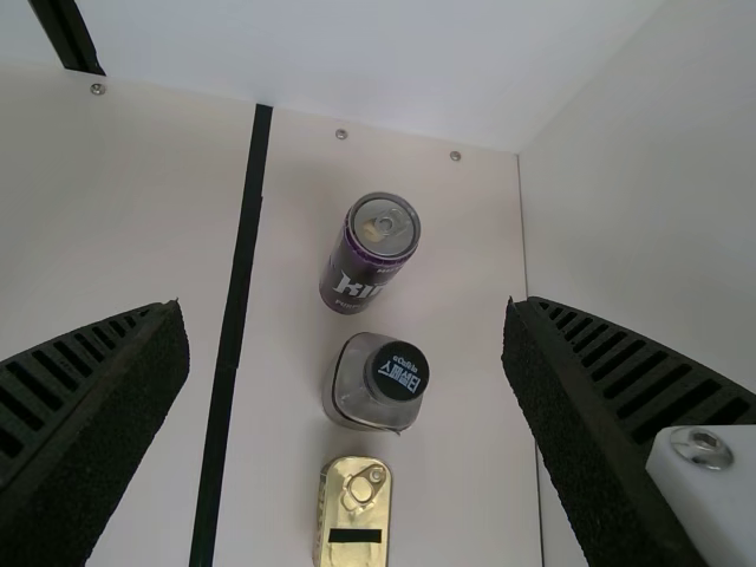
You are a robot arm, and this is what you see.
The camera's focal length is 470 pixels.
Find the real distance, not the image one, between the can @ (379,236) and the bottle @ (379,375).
Just about 10.2 cm.
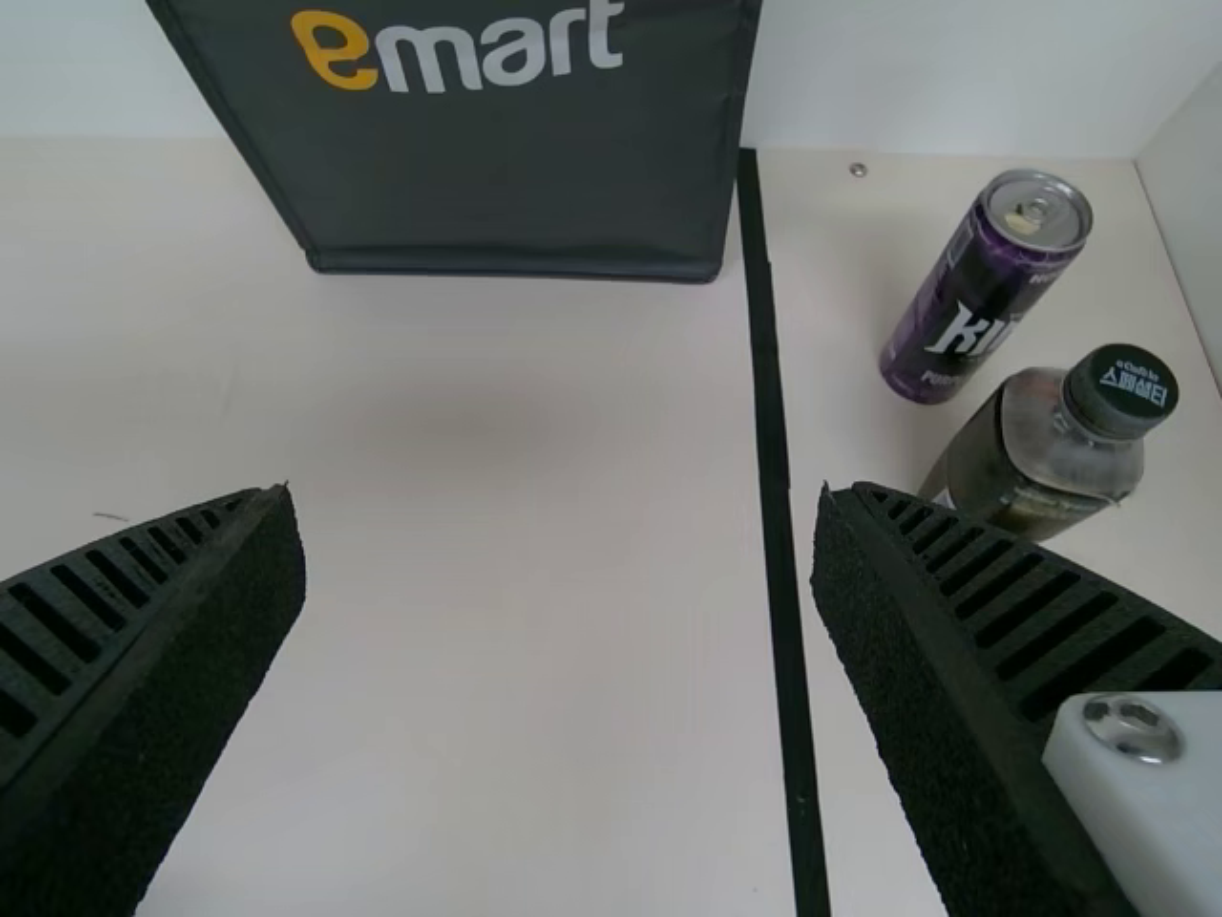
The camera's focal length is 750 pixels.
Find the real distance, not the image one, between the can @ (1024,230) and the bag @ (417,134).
Just about 31.6 cm.
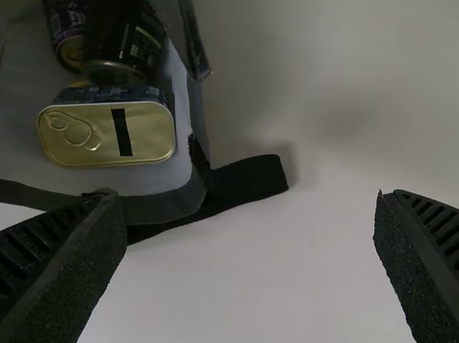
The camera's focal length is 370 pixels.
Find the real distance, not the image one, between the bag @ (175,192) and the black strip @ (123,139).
Just about 6.0 cm.
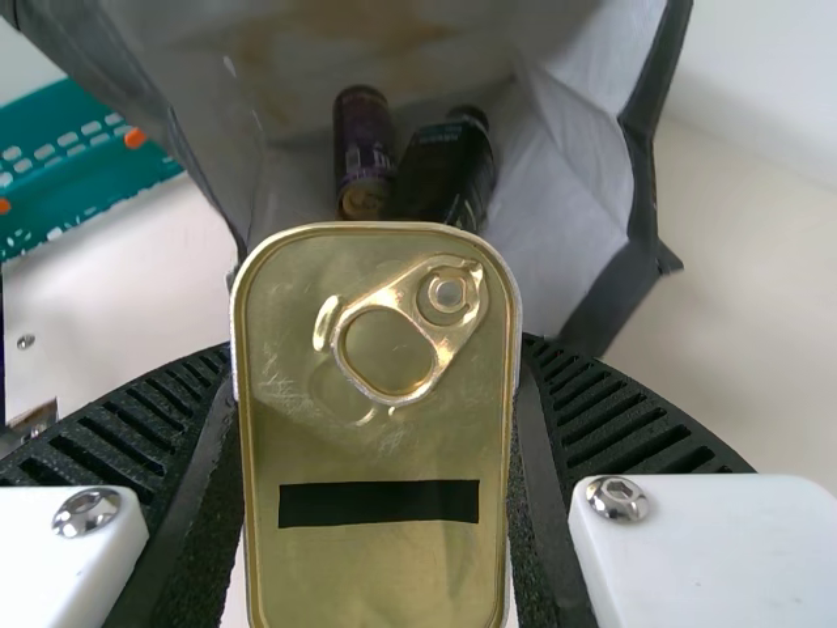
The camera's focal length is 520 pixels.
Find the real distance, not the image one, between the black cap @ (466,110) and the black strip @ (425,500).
Just about 38.3 cm.
